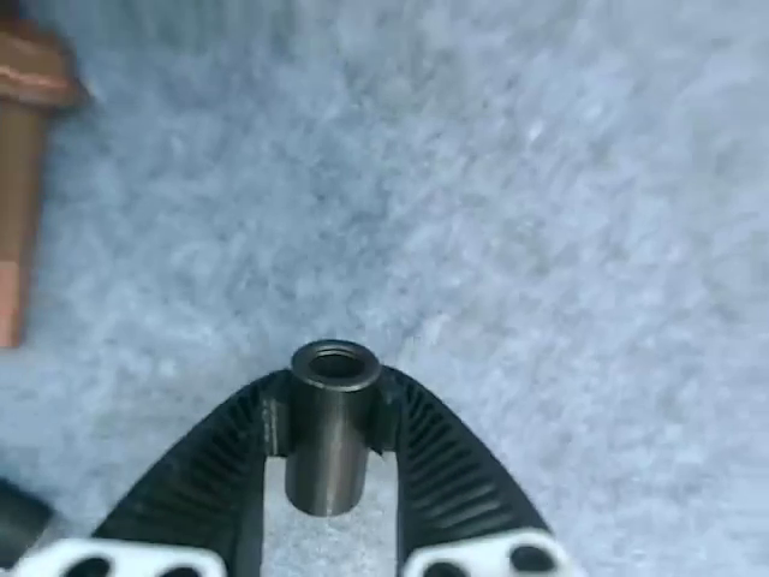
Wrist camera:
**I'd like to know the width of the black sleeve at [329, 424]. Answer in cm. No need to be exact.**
2 cm

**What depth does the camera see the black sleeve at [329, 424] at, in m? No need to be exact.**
0.11 m

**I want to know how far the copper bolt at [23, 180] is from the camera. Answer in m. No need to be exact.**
0.12 m

